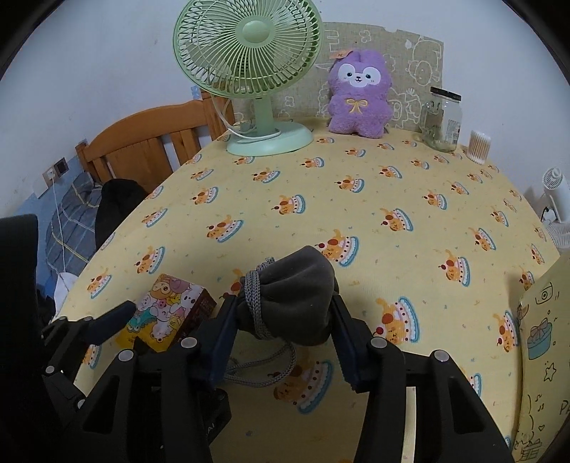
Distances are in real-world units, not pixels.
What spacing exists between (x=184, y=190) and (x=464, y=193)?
1.400 feet

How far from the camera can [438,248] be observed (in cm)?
17.7

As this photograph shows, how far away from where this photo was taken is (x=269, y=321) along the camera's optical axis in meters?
0.104

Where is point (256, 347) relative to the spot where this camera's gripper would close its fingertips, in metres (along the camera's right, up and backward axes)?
(-0.019, -0.032, -0.007)

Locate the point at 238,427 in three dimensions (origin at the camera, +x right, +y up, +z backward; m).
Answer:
(-0.027, -0.110, -0.097)

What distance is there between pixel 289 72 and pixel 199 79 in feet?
0.433

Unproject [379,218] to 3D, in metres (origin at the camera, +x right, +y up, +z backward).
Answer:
(0.102, 0.028, -0.215)

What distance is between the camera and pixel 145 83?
473 millimetres

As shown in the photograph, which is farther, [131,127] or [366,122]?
[131,127]

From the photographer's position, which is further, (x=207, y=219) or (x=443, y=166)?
(x=443, y=166)

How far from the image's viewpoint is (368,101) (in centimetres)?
34.8

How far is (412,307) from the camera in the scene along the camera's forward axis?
0.465 feet

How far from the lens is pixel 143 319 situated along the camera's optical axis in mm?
124

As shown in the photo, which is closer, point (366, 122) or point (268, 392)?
point (268, 392)

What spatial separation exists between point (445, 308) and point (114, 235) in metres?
0.390

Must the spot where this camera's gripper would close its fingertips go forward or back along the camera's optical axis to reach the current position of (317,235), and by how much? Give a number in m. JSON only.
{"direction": "forward", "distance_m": 0.076}

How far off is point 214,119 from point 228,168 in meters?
0.312

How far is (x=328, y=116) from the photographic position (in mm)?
491

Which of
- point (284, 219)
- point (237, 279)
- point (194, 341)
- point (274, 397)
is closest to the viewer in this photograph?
point (194, 341)

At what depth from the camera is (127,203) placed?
23.38 inches

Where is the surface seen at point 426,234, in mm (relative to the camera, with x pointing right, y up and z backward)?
(147, 11, -192)

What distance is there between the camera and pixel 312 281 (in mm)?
108

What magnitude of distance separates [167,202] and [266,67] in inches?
9.43

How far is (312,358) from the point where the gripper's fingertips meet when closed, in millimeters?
40

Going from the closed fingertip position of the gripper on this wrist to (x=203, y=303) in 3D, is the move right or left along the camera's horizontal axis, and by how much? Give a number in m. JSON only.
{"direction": "left", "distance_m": 0.057}

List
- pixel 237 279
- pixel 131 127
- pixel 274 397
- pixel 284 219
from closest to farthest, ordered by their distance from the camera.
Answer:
pixel 274 397 → pixel 237 279 → pixel 284 219 → pixel 131 127

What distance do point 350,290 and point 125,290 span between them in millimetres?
212
